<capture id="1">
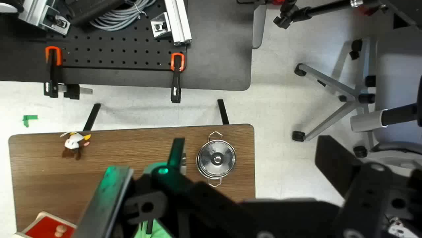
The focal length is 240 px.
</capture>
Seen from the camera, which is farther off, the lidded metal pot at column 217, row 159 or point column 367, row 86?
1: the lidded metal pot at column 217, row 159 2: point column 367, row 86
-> 2: point column 367, row 86
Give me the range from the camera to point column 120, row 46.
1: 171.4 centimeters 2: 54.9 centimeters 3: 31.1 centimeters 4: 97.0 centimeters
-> 2: 54.9 centimeters
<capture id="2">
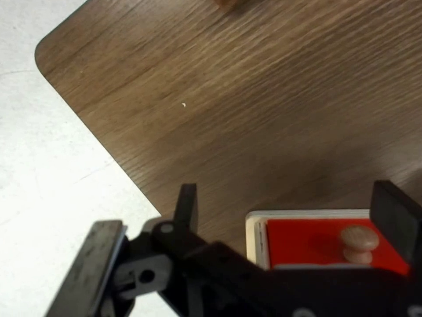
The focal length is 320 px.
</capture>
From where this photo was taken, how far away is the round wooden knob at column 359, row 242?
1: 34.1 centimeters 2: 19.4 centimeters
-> 2: 19.4 centimeters
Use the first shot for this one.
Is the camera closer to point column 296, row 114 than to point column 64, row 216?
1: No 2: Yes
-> 1: No
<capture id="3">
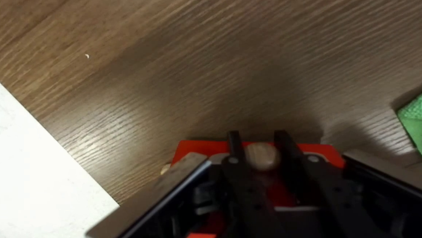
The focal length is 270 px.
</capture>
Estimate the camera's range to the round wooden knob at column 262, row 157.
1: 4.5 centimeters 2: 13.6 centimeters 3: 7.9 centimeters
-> 2: 13.6 centimeters
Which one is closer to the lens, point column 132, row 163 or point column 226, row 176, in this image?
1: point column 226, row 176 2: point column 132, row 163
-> 1: point column 226, row 176
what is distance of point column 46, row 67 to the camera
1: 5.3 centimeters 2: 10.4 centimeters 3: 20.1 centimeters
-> 3: 20.1 centimeters
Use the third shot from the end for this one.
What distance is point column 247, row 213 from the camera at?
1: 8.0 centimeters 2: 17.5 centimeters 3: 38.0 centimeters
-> 1: 8.0 centimeters
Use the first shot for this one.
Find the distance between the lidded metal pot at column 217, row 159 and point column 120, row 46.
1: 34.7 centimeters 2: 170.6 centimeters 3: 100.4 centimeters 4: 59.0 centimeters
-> 1: 34.7 centimeters
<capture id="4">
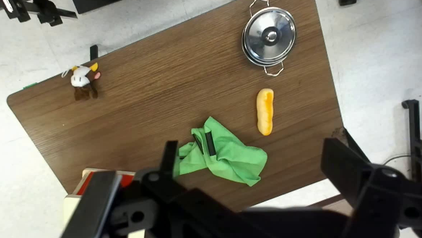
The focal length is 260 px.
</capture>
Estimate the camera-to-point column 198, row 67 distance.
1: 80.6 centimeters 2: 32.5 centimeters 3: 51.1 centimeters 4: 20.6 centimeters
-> 3: 51.1 centimeters
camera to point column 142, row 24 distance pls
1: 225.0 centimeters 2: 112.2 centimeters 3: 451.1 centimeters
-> 2: 112.2 centimeters
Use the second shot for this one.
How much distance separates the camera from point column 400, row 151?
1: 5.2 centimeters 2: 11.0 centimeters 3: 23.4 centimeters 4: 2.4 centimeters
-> 3: 23.4 centimeters
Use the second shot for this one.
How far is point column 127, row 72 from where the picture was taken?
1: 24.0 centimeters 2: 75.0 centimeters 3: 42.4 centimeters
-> 1: 24.0 centimeters
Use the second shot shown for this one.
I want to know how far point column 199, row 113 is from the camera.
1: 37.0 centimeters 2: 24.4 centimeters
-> 2: 24.4 centimeters
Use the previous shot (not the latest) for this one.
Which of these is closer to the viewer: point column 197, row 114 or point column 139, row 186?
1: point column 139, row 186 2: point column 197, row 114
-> 2: point column 197, row 114
